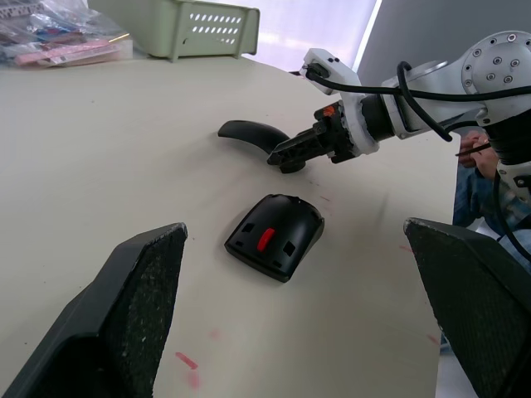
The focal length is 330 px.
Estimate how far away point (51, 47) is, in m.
0.496
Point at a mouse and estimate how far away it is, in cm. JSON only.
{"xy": [279, 231], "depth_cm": 24.9}
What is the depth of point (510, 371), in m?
0.061
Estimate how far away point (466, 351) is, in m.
0.073
